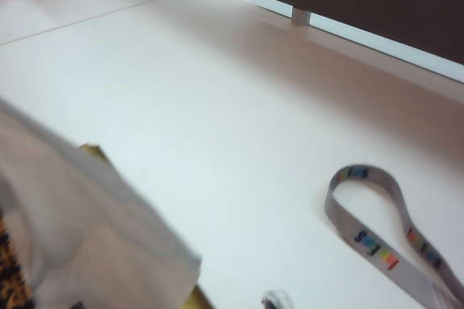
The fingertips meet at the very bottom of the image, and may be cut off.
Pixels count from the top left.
Operator: After going 3 centimeters forward, am I still short of the grey lanyard at pixel (445, 303)? Reply YES or NO.
Robot: YES.
Operator: How far is the grey lanyard at pixel (445, 303) displaced sideways from the gripper fingers? (Unit: cm) No need to be exact.
Robot: Right 13 centimeters.
